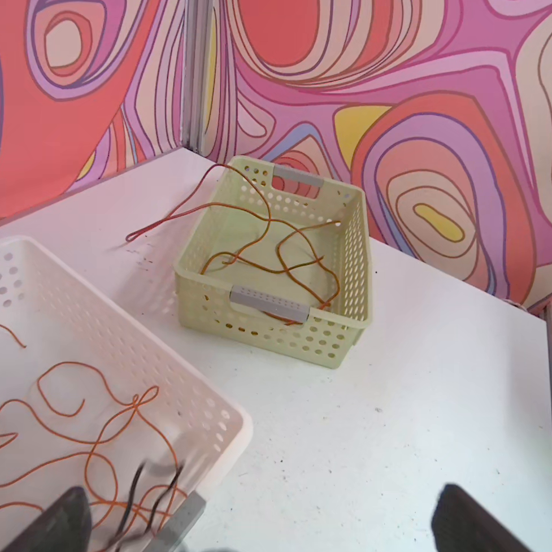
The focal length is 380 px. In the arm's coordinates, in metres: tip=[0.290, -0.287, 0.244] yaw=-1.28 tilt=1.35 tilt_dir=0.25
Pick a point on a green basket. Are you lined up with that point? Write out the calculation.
Green basket: at (223, 298)
Spot straight below the gripper: below the picture
Offset right in the picture ~ -0.009 m
Offset up in the picture ~ 0.254 m
Picture right, in the arm's axes = (cos(yaw), sin(yaw)) = (cos(-1.28), sin(-1.28)) = (0.287, -0.958)
Picture up, in the arm's axes = (-sin(yaw), cos(yaw)) = (0.958, 0.287)
Move = offset right * picture right + offset up * picture up = -0.009 * (0.287, -0.958) + 0.254 * (0.958, 0.287) = (0.241, 0.082) m
New position = tip + move = (0.290, -0.287) + (0.241, 0.082) = (0.531, -0.205) m
Distance to move = sqrt(0.241**2 + 0.082**2) = 0.255 m
Lined up (within 0.02 m)? 0.255 >= 0.02, so no
